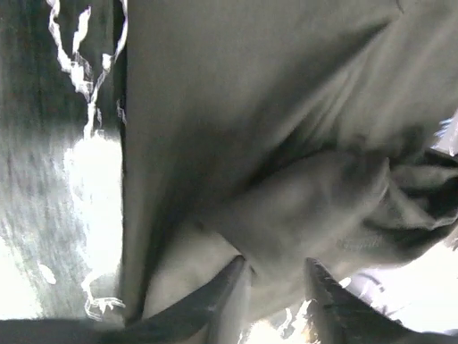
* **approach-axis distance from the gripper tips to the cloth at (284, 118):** 0.063 metres
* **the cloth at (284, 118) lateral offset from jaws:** right 0.003 metres
